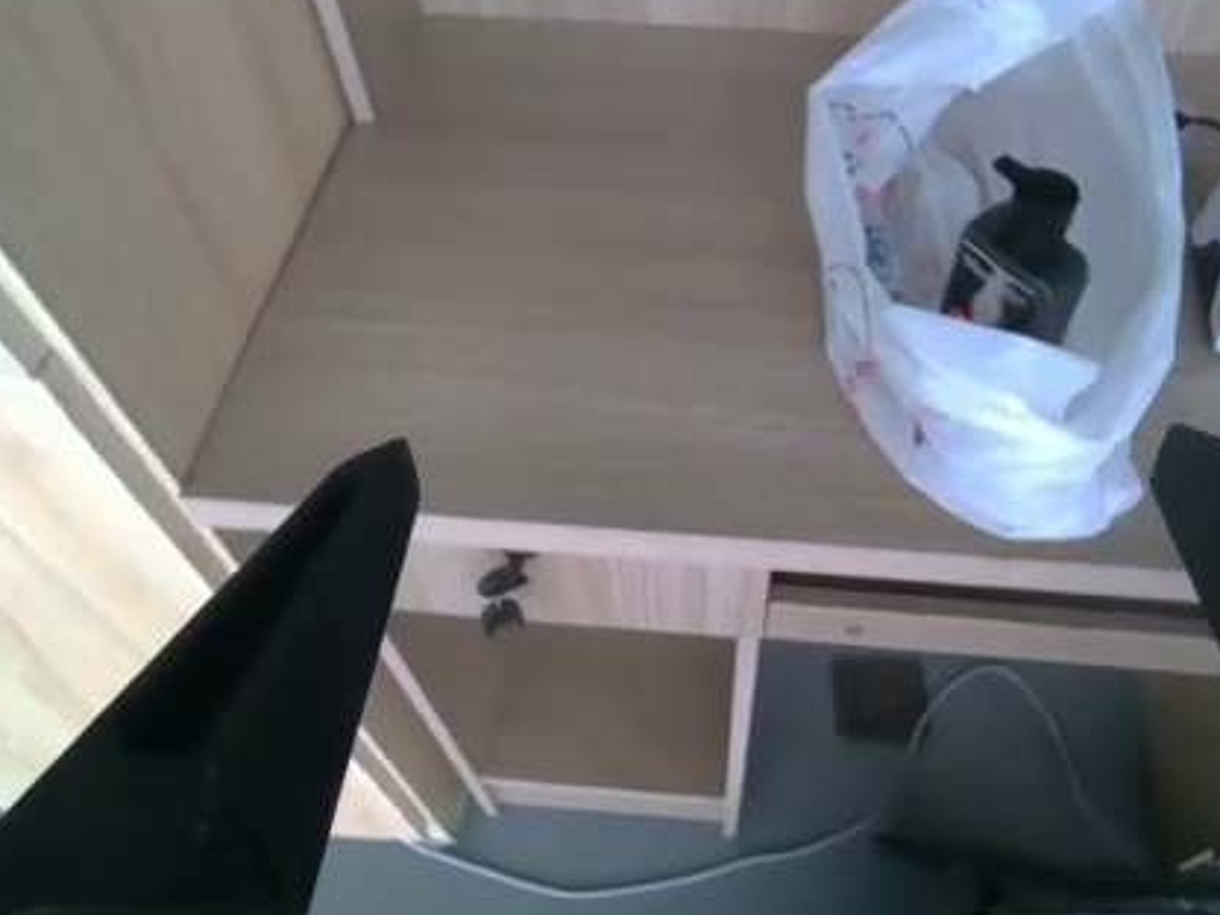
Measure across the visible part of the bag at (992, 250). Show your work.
Real size ≈ 18.2 cm
Opposite edges: (822, 250), (1180, 250)
Size in the image = 1180 - 822 = 358 px
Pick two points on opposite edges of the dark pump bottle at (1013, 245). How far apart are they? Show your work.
Real size ≈ 6.2 cm
Opposite edges: (966, 231), (1087, 269)
Size in the image = √((1087 - 966)² + (269 - 231)²) = 127 px
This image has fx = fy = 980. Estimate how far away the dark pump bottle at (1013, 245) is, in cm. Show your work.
Distance = focal length × real size / size in the image = 980 × 6.2 / 127 = 47.8 cm
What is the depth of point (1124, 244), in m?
0.521
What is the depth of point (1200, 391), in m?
0.574
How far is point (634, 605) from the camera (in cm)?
61.9
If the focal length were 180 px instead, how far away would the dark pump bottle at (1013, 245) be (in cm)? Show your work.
Distance = focal length × real size / size in the image = 180 × 6.2 / 127 = 8.8 cm
